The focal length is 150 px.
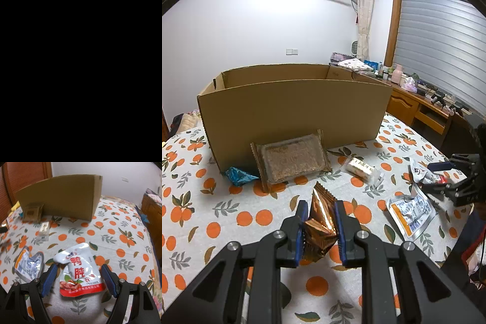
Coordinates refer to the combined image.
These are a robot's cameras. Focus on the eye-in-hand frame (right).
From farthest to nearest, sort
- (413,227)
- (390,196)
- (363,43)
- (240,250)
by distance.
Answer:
(363,43), (390,196), (413,227), (240,250)

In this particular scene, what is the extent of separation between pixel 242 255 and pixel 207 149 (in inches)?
10.07

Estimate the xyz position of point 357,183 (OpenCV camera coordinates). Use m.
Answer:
(0.049, 0.031, 0.217)

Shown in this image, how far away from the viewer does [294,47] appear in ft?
5.36

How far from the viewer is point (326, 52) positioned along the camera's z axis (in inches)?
74.19

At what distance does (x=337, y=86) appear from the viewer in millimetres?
189

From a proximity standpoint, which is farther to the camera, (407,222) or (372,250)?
(407,222)

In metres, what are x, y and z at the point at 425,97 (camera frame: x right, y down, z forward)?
(1.060, -0.678, 1.244)

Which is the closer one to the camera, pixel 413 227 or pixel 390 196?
pixel 413 227

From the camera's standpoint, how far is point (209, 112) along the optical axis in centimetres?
12.8

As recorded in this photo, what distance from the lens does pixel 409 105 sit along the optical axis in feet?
3.92

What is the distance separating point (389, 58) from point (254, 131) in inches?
83.59

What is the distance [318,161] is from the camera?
0.21 metres

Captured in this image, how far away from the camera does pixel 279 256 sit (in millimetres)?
64

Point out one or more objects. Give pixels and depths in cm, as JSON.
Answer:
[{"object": "cardboard box", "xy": [294, 109], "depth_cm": 18.3}, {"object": "brown packet", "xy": [292, 158], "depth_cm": 19.7}, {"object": "orange-print tablecloth", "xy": [199, 211], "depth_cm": 13.9}, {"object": "crumpled copper-foil snack packet", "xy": [321, 224], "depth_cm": 9.5}]

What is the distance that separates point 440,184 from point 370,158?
0.13 metres

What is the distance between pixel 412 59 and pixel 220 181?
2107mm

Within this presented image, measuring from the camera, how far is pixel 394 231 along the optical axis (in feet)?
0.53
